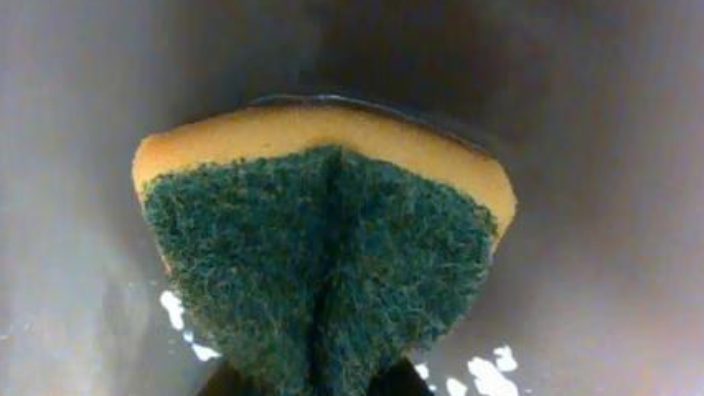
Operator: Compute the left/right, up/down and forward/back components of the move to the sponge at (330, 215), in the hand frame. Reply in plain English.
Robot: You'd move 3 mm right, 29 mm up and 3 mm back.
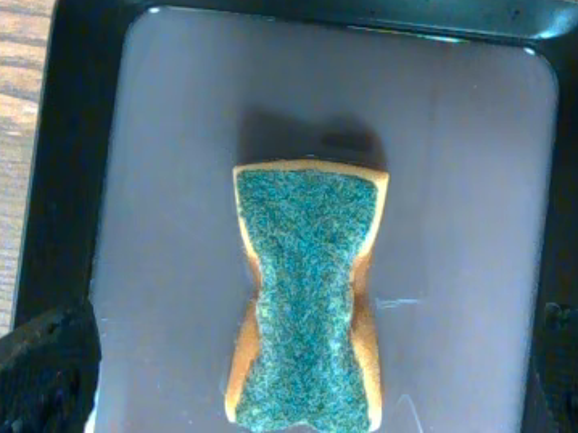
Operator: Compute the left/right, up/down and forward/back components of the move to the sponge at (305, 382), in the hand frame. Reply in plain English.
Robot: You'd move 4 mm left, 72 mm down and 47 mm forward.
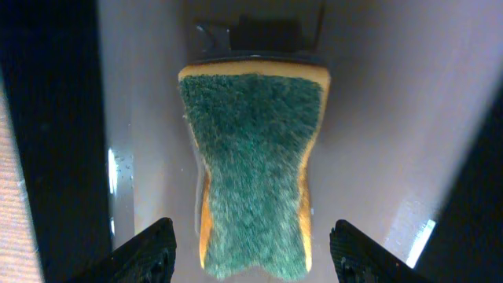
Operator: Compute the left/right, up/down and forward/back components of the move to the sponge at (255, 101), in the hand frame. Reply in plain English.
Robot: You'd move 2 mm right, 46 mm up and 15 mm forward.
